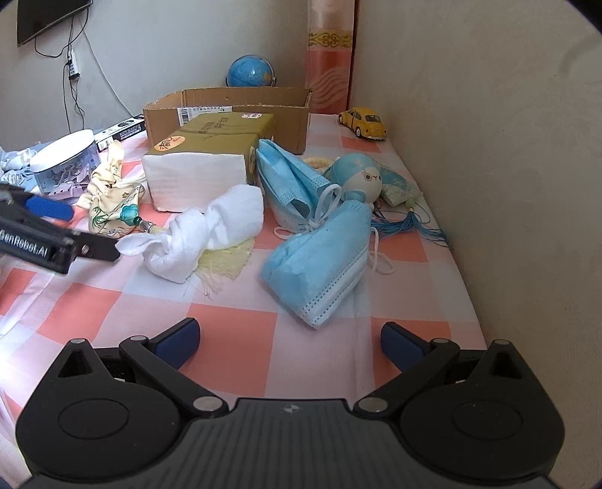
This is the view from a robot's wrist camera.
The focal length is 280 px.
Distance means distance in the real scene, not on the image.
d(the spot at <512, 246>, the spot at <327, 270>) - 13 centimeters
deeper object, the spot at <164, 186> vs the spot at <327, 270> - The spot at <164, 186>
est. distance the spot at <440, 55> to the spot at <164, 186> - 32 centimeters
the spot at <318, 375> depth (from camera) - 14 centimeters
the spot at <447, 160> to the spot at <318, 375> dist - 23 centimeters
front-most of the spot at <512, 246>, the spot at <447, 160> - The spot at <512, 246>
